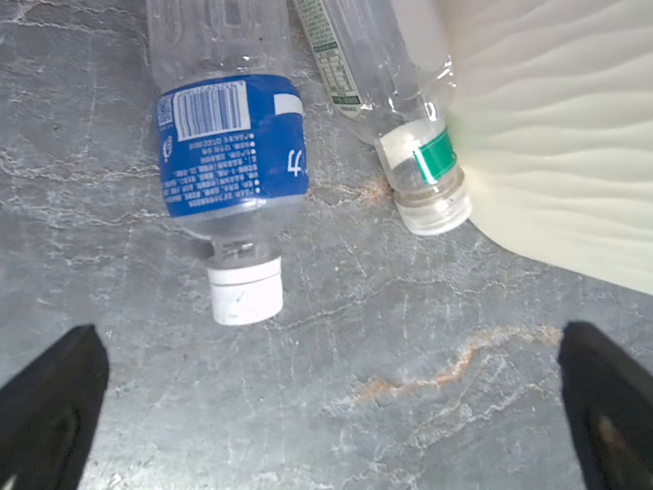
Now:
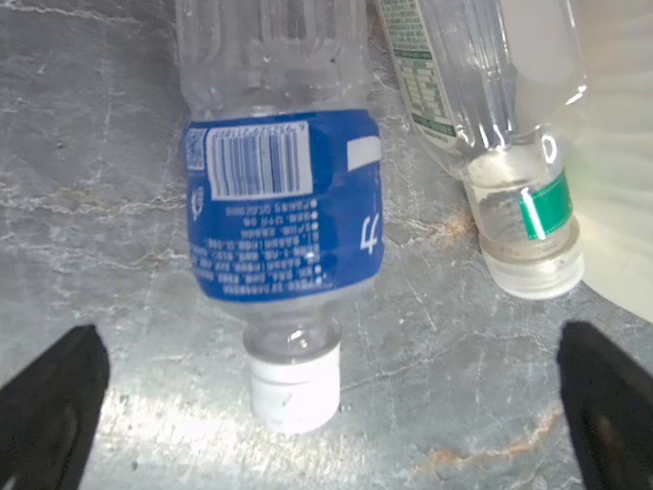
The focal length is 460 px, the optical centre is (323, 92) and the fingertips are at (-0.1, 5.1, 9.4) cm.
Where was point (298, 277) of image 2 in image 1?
[242, 187]
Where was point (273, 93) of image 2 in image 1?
[220, 63]
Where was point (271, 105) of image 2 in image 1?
[219, 70]
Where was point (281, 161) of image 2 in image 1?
[227, 106]
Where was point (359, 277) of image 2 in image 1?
[288, 192]
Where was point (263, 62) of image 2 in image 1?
[212, 41]
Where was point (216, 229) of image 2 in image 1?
[182, 162]
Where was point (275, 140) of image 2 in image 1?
[222, 92]
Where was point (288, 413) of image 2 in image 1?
[241, 307]
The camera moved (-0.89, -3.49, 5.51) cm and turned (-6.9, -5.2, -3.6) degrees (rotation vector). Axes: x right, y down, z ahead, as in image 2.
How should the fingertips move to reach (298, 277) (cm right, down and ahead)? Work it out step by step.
Match in image 1: (242, 187)
Lens distortion: small
Corrected for the turn = (242, 187) rotated by (6.9, 5.2, 3.6) degrees = (282, 126)
Disparity in y = 126 − 277 = -151 px
Pixels from centre = 126 − 92 = 34 px
Depth = (focal length × move down − pixels from centre × move ahead) ÷ disparity = (460 × (-3.49) − 34 × 5.51) ÷ (-151) = (-1605.4 − 187.34) ÷ (-151) = -1792.74 ÷ (-151) = 11.9 cm
Right of the camera ≈ -0.7 cm
Down from the camera ≈ 4.5 cm
Offset = (right, down, depth) − fingertips = (-0.7, 4.5, 11.9) − (-0.1, 5.1, 9.4) = (-0.6, -0.6, 2.5) cm
Between the fingers? no
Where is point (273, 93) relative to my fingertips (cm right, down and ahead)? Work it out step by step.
Match in image 1: (220, 63)
Lens distortion: small
Corrected for the turn = (220, 63) rotated by (6.9, 5.2, 3.6) degrees = (266, 2)
Disparity in y = 2 − 93 = -91 px
Pixels from centre = 2 − 92 = -90 px
Depth = (focal length × move down − pixels from centre × move ahead) ÷ disparity = (460 × (-3.49) − (-90) × 5.51) ÷ (-91) = (-1605.4 − (-495.9)) ÷ (-91) = -1109.5 ÷ (-91) = 12.2 cm
Right of the camera = (x − centre x) × depth ÷ focal length = (273 − 323) × 12.2 ÷ 460 = -1.3 cm
Down from the camera = (y − centre y) × depth ÷ focal length = (93 − 92) × 12.2 ÷ 460 = 0.0 cm
Offset = (right, down, depth) − fingertips = (-1.3, 0.0, 12.2) − (-0.1, 5.1, 9.4) = (-1.2, -5.1, 2.8) cm
Between the fingers? no
